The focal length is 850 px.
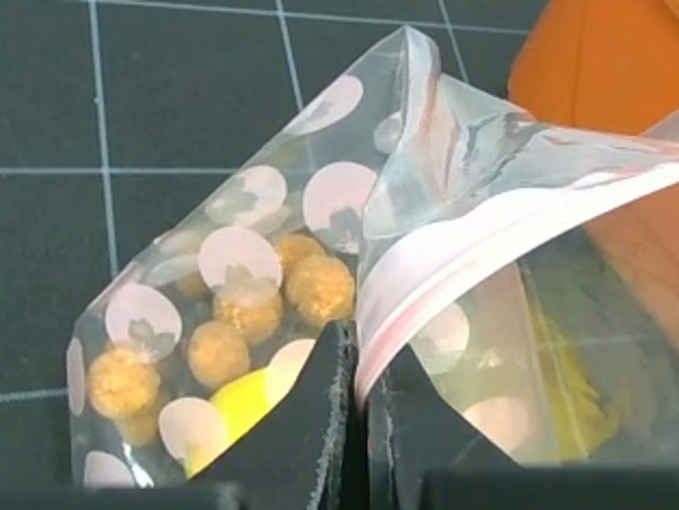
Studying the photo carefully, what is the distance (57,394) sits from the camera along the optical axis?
35.1cm

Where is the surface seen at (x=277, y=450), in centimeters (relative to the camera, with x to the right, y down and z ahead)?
(-0.7, 2.2, 9.5)

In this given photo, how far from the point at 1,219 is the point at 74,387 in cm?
9.1

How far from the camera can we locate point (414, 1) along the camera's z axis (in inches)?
20.80

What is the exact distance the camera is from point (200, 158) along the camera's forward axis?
426 millimetres

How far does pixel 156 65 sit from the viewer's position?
0.445 metres

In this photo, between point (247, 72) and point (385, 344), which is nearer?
point (385, 344)

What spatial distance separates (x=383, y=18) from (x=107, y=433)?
305mm

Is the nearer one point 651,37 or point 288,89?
point 651,37

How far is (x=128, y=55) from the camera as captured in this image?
0.443 m

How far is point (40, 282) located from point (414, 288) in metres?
0.289

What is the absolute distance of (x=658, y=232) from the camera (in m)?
0.183

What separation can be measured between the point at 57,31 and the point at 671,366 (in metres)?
0.355

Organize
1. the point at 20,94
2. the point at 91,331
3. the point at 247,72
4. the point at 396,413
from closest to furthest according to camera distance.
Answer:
the point at 396,413
the point at 91,331
the point at 20,94
the point at 247,72

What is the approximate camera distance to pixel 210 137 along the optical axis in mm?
434

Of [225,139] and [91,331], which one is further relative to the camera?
[225,139]

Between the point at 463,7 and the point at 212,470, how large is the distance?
493mm

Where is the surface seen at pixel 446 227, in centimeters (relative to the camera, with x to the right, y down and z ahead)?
(1.6, -0.4, 12.4)

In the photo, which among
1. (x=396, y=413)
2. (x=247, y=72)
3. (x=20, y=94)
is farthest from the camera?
(x=247, y=72)

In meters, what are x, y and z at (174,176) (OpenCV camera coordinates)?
(-0.080, -0.038, 0.416)

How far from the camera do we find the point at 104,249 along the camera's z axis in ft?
1.271

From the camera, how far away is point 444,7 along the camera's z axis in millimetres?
535

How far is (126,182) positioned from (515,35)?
0.904 ft
